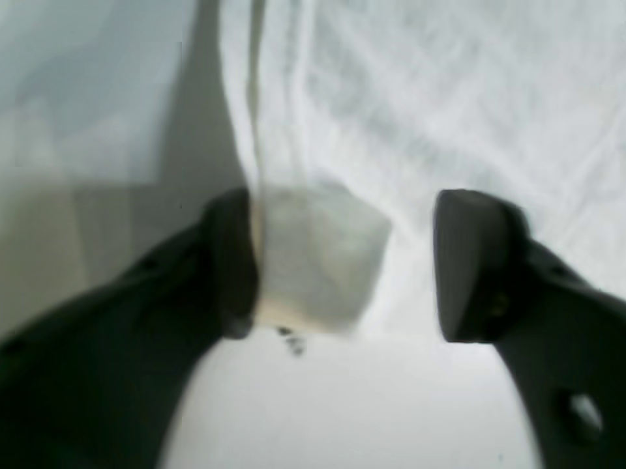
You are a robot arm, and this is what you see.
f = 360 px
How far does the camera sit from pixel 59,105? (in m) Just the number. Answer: 0.105
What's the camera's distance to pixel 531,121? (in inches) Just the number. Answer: 6.1
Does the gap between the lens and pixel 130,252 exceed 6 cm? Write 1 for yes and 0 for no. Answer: 1
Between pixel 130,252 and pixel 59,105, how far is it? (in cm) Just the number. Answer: 4.4
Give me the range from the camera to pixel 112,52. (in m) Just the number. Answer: 0.108
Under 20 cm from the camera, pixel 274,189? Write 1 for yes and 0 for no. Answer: 1
